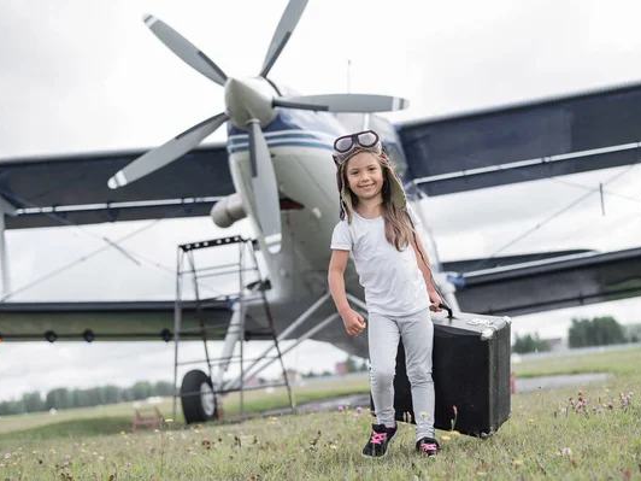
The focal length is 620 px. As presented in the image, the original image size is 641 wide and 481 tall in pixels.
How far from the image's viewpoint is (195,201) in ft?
36.1

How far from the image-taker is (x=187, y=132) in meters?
7.33

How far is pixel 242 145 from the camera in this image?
7.16 m

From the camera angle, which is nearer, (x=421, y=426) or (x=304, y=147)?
(x=421, y=426)

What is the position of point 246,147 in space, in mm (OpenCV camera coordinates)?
(-850, -1066, 7149)

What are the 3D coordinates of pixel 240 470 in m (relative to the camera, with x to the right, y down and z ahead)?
(-0.32, 0.93, 2.52)

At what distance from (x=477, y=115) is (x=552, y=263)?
2.51 metres

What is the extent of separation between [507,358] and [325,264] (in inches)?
218

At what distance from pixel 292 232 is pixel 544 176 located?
4809 mm

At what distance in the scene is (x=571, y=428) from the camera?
8.76ft

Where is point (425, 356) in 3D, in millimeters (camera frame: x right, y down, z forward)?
(454, 498, 2663)

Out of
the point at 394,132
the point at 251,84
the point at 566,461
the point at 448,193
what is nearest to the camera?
the point at 566,461

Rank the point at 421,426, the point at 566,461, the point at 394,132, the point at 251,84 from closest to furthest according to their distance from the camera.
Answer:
the point at 566,461 < the point at 421,426 < the point at 251,84 < the point at 394,132

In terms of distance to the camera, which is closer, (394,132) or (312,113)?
(312,113)

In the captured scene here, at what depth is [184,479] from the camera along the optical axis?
2.43 metres

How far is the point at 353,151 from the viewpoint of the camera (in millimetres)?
2718

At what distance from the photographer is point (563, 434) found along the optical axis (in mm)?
2520

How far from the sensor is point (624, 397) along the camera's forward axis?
11.1 feet

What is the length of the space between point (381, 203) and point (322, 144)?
4793 mm

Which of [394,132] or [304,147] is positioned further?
[394,132]

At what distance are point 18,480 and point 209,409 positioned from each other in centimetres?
551

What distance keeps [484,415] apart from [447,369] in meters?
0.25

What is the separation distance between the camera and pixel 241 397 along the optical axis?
6.81 metres
